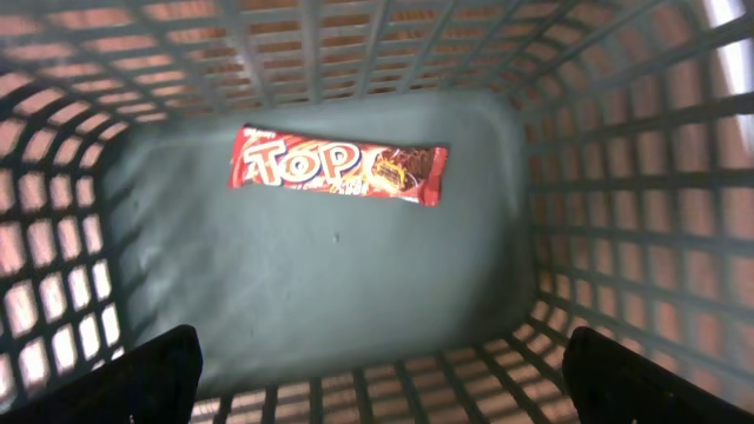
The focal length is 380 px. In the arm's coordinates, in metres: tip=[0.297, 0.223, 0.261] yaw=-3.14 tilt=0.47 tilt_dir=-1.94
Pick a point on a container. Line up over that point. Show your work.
Container: pixel (381, 310)
Going straight down, the gripper lands at: (329, 245)
Gap right in the image ~ 0.046 m
Gap up in the image ~ -0.057 m
Image right, in the arm's axes = (cos(yaw), sin(yaw)) = (cos(-3.14), sin(-3.14)) = (-1.000, -0.002)
Image up, in the arm's axes = (-sin(yaw), cos(yaw)) = (0.002, -1.000)
Move = gap right * image right + gap up * image up = 0.046 * (-1.000, -0.002) + (-0.057) * (0.002, -1.000) = (-0.046, 0.057) m
New position = tip + move = (0.297, 0.223) + (-0.046, 0.057) = (0.251, 0.280) m
Length of the move = sqrt((-0.046)**2 + 0.057**2) = 0.073 m
Lined up already (within 0.02 m)? 0.073 >= 0.02, so no
